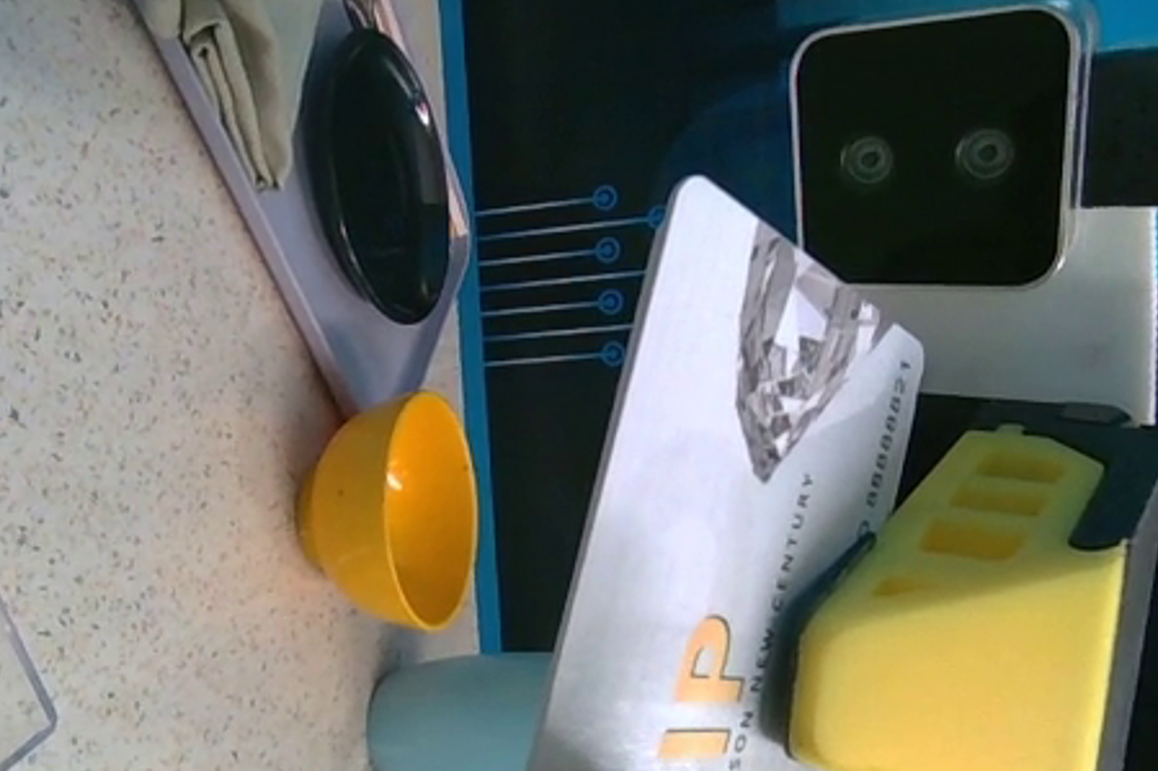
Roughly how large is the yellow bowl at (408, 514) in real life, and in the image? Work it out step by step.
True span ≈ 9.6 cm
Edge pixels: (386, 403), (386, 620)
Span in the image = 620 - 403 = 217 px
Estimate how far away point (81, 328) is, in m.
0.335
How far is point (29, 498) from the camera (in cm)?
31.0
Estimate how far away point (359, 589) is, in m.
0.443
